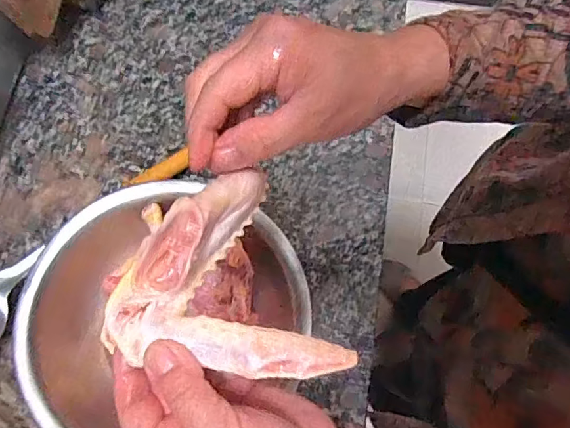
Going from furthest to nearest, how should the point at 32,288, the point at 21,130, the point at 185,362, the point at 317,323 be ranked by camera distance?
the point at 21,130 → the point at 317,323 → the point at 32,288 → the point at 185,362

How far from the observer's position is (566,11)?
0.976ft

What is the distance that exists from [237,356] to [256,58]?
0.140 metres

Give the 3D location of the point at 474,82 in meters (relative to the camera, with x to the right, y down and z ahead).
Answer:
(0.110, -0.076, 0.284)

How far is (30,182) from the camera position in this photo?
0.596 meters

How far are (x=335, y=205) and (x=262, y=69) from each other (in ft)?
1.232

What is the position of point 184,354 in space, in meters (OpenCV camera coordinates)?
(-0.048, 0.068, 0.235)

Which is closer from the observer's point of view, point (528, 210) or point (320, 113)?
point (320, 113)

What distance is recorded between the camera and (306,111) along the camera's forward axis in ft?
0.762

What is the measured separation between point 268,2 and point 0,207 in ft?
1.423

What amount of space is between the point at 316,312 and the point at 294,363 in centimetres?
32.8

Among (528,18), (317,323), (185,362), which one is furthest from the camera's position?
(317,323)

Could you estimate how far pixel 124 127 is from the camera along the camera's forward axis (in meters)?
0.621

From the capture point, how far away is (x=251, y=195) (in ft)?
0.847

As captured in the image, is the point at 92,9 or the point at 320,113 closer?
the point at 320,113

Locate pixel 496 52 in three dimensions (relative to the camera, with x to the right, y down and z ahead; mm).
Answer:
(122, -93, 283)

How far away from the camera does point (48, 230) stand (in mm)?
574

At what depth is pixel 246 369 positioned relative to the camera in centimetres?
23.4

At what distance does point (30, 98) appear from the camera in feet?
2.065

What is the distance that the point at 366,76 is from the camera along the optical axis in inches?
9.39

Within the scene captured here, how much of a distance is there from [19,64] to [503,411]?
26.51 inches

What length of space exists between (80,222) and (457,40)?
39.6cm
